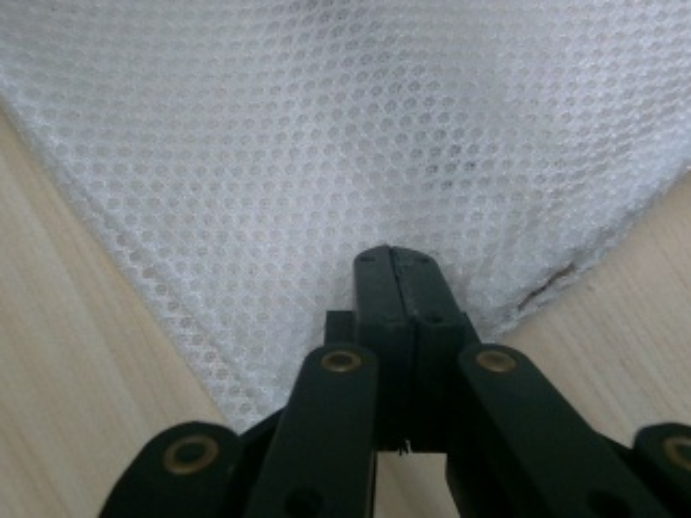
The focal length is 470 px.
### What's the depth of pixel column 283, row 67 in this frame, in millimetres? No need to be exact. Tell me briefly.
102 mm from the camera.

### What's the camera depth reading for pixel column 249, row 266, in millimetres? No need to be exact. Tell me briefly.
97 mm from the camera.

### I need the actual distance from pixel column 208, row 70 to pixel column 283, row 67, not the on-screen one. Give it in millimetres. No need to be exact. Tell me briefly.
About 17 mm, straight-line.

### what is distance between pixel column 504, row 33 and pixel column 411, row 26
Give it in millimetres. No need to be exact. Tell me briefly.
I'd say 20 mm.

### Can you measure pixel column 504, row 279 to pixel column 249, row 266, in millimetres? No need to be exact. Tell me briefly.
approx 52 mm

